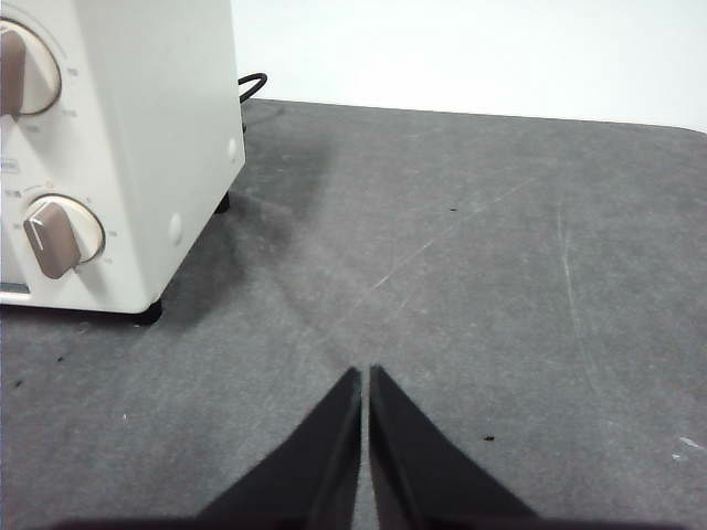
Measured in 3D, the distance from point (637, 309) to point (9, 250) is 37.8cm.
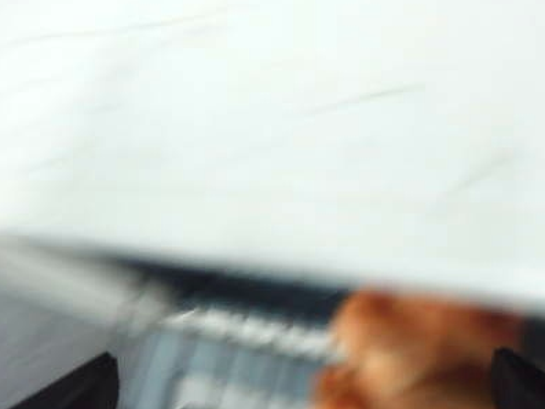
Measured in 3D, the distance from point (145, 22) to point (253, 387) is 23.3cm.
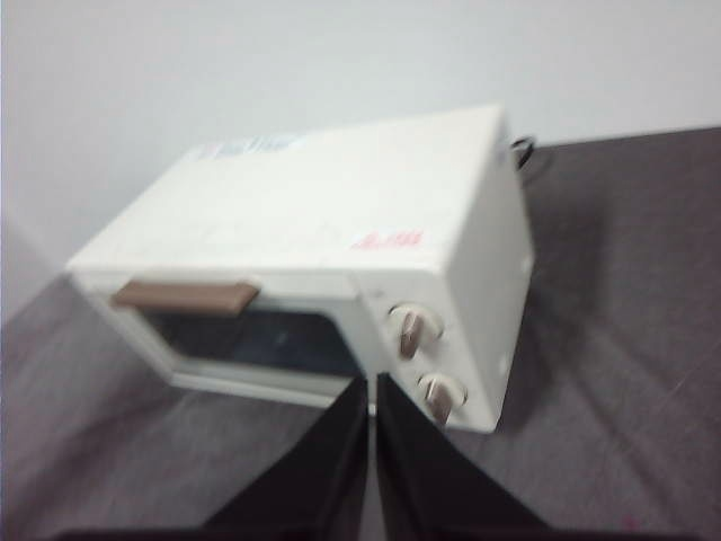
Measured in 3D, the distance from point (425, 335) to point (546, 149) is 50.3cm.
